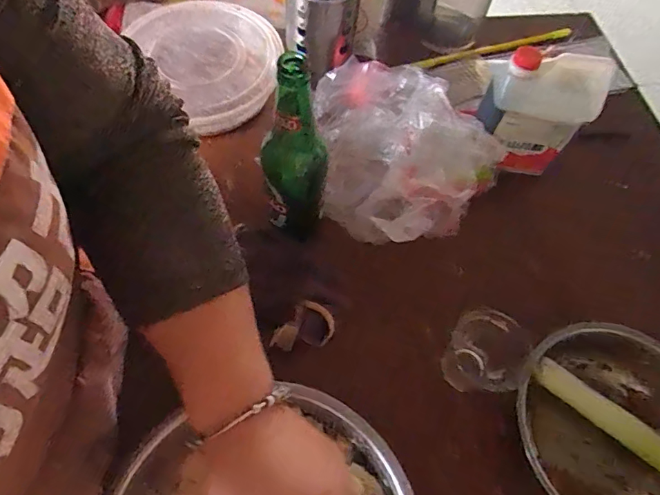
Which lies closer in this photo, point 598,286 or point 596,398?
point 596,398

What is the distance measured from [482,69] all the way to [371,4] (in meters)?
0.191

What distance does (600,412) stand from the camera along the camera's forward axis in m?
0.494

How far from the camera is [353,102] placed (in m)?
0.607

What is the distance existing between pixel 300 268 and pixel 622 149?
1.715ft

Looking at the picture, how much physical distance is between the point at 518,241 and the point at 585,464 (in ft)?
1.453

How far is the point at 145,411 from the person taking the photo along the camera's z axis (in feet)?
1.720

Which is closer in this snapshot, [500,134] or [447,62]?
[500,134]

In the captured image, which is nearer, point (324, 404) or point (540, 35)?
point (324, 404)

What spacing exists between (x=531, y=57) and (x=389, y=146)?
193 mm

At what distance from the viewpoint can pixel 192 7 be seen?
2.181ft

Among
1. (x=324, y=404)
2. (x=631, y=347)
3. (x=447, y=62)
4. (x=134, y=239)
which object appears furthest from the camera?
(x=447, y=62)

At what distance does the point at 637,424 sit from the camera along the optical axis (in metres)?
0.488

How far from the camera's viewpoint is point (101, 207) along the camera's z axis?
0.980 ft

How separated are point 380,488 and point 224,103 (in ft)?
1.561

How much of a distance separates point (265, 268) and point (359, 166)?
203 mm

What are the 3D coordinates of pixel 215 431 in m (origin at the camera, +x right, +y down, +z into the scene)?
(-0.072, 0.116, 0.298)

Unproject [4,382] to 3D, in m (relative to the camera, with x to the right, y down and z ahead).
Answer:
(-0.131, 0.054, 0.188)

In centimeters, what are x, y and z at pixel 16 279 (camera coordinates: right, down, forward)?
(-12.5, 1.3, 18.4)

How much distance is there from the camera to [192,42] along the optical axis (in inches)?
25.66

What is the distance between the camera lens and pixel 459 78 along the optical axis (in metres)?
0.700

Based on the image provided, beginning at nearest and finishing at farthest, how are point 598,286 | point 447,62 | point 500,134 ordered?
point 500,134, point 447,62, point 598,286

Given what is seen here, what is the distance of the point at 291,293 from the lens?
0.513 meters
